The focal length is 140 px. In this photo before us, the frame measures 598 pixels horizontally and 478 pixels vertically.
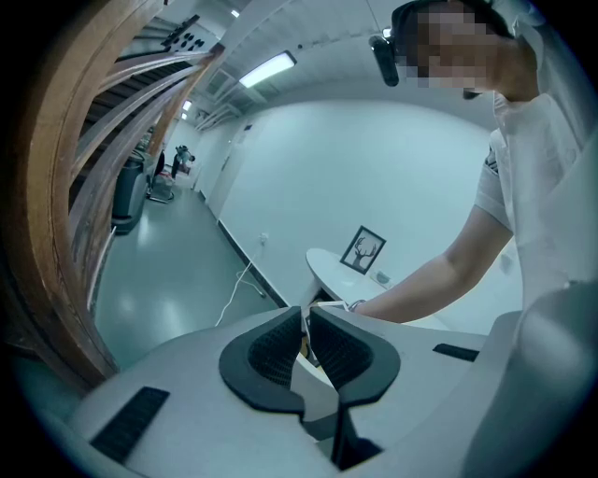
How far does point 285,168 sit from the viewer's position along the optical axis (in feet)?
4.646

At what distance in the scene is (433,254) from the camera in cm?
64.5

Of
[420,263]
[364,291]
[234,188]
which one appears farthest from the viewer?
[234,188]

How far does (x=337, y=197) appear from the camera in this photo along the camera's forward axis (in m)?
1.042

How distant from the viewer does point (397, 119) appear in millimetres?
812

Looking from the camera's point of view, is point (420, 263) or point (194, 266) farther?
point (194, 266)

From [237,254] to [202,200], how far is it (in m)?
2.132

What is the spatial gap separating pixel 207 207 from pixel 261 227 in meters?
1.915

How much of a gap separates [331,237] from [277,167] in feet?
3.473

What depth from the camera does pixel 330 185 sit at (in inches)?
43.05

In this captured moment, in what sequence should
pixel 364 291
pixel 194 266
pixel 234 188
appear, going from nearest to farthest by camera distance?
1. pixel 364 291
2. pixel 194 266
3. pixel 234 188

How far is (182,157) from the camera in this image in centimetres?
310.3

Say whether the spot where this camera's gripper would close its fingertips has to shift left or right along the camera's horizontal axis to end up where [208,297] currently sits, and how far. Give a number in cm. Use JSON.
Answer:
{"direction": "left", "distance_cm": 73.7}

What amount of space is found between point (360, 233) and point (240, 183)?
1925mm

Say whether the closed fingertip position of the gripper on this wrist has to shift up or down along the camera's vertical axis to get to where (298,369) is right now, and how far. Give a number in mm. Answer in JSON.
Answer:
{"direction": "down", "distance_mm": 166}

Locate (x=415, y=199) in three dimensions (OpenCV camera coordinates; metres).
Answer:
(0.716, -0.245, 0.733)

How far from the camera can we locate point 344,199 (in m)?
1.012

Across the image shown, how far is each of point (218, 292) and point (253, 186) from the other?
1.314m

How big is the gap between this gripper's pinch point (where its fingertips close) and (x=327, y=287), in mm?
264

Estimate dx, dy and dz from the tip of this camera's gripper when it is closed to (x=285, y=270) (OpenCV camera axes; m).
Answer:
(-0.152, 0.234, 1.118)

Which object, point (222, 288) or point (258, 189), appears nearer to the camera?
point (222, 288)

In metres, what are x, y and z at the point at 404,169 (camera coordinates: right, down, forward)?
(0.697, -0.469, 0.783)

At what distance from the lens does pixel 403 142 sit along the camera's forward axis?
0.790m

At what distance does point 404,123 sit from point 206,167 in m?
4.383

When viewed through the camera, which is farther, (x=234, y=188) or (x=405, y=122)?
(x=234, y=188)

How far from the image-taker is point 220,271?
1273 mm

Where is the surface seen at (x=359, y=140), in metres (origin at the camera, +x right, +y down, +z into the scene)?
(0.478, -0.814, 0.990)
